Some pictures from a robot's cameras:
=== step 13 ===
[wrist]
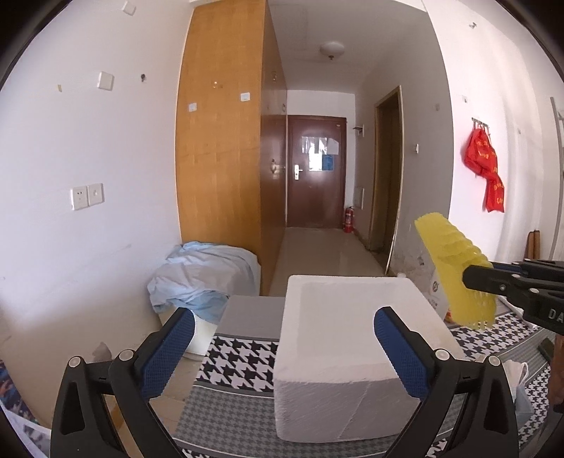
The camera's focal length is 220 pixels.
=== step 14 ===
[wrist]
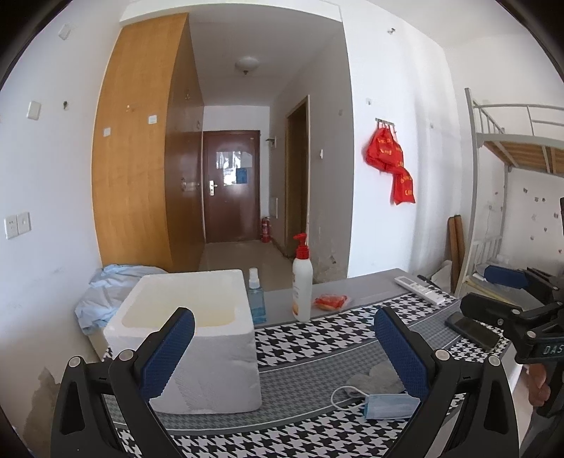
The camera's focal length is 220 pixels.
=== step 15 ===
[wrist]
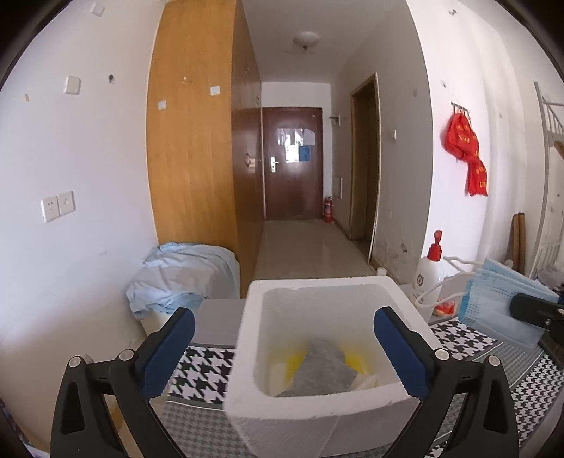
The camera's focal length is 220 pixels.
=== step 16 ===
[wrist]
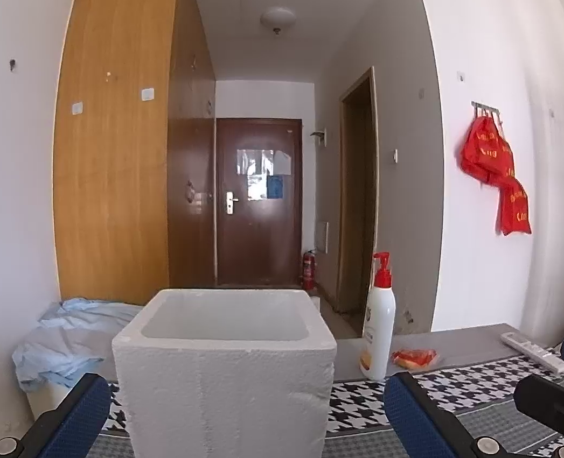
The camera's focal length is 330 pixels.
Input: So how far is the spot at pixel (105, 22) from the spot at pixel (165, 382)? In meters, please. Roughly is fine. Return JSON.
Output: {"estimate_m": 1.7}
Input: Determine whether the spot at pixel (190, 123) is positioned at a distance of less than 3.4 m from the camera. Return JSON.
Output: {"estimate": true}
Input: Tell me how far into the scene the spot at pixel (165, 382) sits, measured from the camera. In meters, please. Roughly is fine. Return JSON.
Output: {"estimate_m": 0.2}
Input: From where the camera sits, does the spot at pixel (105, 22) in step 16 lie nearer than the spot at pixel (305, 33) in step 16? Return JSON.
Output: {"estimate": true}
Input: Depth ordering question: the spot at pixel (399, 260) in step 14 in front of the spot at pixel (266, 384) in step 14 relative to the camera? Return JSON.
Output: {"estimate": false}
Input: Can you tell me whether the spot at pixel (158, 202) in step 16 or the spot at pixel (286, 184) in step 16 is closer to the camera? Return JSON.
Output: {"estimate": "spot at pixel (158, 202) in step 16"}
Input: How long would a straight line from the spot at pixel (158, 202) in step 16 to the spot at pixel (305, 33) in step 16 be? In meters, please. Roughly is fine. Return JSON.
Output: {"estimate_m": 2.2}
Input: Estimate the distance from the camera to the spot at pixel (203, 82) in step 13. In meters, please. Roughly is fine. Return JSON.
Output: {"estimate_m": 1.0}
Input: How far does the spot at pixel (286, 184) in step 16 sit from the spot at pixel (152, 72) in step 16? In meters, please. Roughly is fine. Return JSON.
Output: {"estimate_m": 2.7}
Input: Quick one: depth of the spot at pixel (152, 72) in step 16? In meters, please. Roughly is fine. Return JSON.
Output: {"estimate_m": 1.3}
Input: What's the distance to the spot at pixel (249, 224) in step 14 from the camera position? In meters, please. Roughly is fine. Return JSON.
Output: {"estimate_m": 3.9}
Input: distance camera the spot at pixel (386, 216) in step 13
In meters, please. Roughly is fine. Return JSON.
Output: {"estimate_m": 2.6}
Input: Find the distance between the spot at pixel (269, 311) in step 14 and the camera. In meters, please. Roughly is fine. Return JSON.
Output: {"estimate_m": 0.5}
